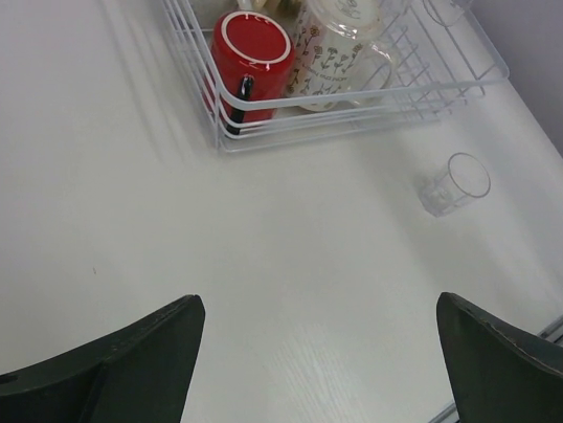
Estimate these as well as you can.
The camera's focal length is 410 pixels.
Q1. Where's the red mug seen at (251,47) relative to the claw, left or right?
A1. Left

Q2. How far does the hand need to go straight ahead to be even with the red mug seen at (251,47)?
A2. 32.7 cm

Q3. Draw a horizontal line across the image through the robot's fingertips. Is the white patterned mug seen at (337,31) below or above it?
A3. Above

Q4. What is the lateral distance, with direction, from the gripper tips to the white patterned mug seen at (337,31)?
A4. Right 1.7 cm

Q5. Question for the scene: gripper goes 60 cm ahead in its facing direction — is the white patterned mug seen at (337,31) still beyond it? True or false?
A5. False

